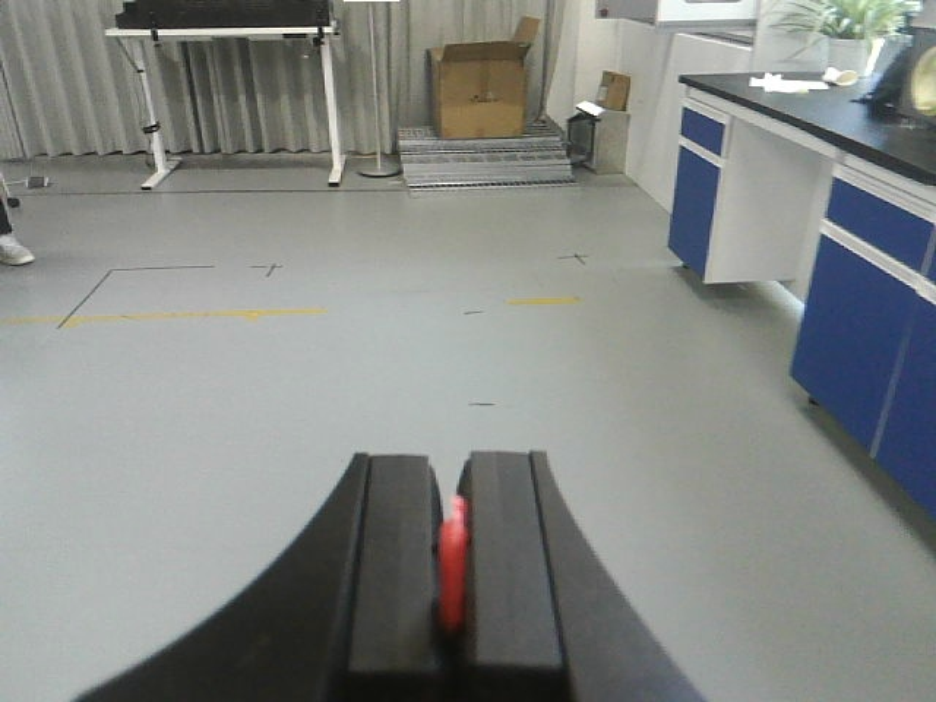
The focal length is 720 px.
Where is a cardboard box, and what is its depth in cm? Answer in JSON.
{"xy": [478, 79], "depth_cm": 403.6}
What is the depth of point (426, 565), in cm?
9.0
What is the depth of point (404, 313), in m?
2.549
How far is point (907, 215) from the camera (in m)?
1.499
